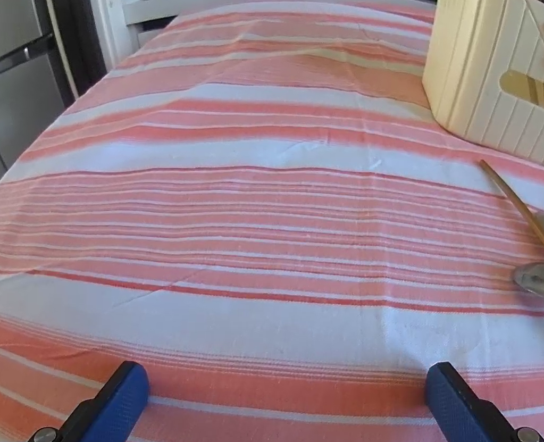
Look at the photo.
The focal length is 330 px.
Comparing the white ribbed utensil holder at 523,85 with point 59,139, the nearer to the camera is the white ribbed utensil holder at 523,85.
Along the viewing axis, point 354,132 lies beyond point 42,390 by 10.8 cm.
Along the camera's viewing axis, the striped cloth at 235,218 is 15.4 cm out.
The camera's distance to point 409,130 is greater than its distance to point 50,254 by 6.5 cm.
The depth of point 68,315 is 12.0 cm.
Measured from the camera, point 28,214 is 17.0 cm away.
